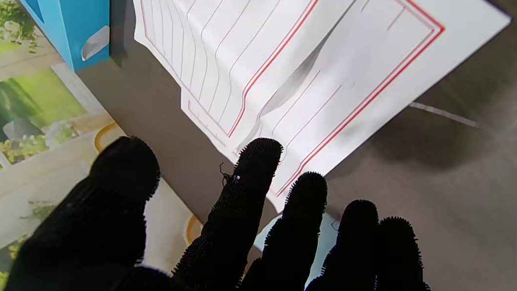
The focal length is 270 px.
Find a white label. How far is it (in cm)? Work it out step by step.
Position in the image: (95, 42)
Endpoints: (81, 55), (109, 32)
Size in pixels = √((109 - 81)² + (55 - 32)²) = 36 px
Real size ≈ 4.8 cm
Distance = focal length × real size / size in pixels = 270 × 4.8 / 36 = 36.0 cm
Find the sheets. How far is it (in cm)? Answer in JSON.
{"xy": [291, 48], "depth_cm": 17.4}
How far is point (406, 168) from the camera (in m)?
0.17
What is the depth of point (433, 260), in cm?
19.3
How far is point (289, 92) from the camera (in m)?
0.20
